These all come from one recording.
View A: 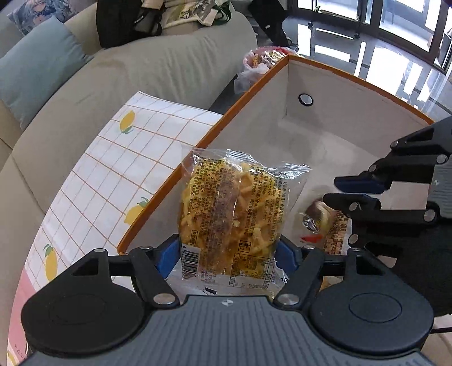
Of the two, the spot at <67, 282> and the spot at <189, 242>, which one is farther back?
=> the spot at <189, 242>
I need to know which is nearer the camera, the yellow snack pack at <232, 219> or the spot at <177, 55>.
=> the yellow snack pack at <232, 219>
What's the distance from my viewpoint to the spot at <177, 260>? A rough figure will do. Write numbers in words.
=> thirteen centimetres
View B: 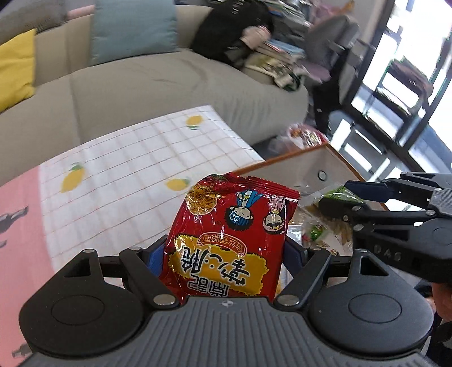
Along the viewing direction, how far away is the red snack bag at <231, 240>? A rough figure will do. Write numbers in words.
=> thirteen centimetres
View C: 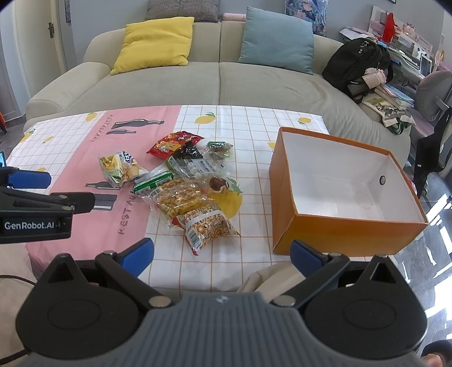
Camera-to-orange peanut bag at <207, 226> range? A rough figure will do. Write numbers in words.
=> thirty-two centimetres
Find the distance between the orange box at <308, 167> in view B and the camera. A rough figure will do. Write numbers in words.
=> forty-two centimetres
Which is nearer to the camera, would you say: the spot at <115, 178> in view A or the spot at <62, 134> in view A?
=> the spot at <115, 178> in view A
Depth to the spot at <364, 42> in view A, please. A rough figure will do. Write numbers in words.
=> one hundred twenty centimetres
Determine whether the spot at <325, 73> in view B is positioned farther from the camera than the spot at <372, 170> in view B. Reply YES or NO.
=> NO
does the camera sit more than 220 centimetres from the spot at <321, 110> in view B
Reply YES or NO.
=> NO
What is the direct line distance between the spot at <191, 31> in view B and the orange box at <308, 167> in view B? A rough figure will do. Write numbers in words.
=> one hundred six centimetres
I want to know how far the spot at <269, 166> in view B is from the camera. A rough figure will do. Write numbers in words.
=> thirty-two centimetres
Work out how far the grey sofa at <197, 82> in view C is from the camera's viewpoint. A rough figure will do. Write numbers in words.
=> eighty-four centimetres
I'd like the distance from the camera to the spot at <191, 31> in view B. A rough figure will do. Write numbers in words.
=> ninety-four centimetres
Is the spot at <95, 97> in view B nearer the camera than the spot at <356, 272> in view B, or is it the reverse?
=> the spot at <356, 272> in view B
